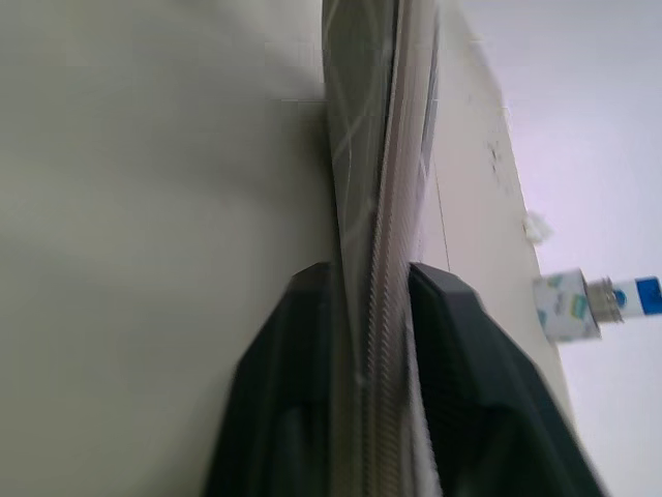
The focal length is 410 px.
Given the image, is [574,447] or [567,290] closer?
[574,447]

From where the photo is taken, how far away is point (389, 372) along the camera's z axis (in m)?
0.075

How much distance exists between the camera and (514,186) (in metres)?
0.626

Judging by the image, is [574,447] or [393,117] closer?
[574,447]

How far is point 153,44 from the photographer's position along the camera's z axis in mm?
109

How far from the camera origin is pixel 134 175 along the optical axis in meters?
0.094

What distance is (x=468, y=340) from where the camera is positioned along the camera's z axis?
0.065 metres

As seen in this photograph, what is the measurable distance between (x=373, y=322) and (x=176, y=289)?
0.047 meters

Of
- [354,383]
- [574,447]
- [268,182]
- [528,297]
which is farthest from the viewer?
[528,297]

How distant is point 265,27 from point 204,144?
0.250ft

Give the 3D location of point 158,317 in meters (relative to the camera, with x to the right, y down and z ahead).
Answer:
(-0.037, 0.015, 0.089)

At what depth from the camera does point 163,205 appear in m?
0.098

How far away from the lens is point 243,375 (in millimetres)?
65

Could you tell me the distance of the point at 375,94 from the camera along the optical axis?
0.280 ft

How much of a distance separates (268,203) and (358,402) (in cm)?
7.1

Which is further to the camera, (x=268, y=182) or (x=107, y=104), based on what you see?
(x=268, y=182)

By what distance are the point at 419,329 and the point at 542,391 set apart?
0.022m

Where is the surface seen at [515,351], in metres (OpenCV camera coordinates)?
(0.031, 0.017, 0.066)

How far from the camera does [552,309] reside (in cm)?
51.0

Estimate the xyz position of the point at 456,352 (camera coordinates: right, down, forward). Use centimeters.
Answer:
(2.1, 1.7, 6.4)

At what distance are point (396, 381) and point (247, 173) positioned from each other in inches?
3.08

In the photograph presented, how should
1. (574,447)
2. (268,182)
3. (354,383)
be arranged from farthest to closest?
(268,182) → (354,383) → (574,447)
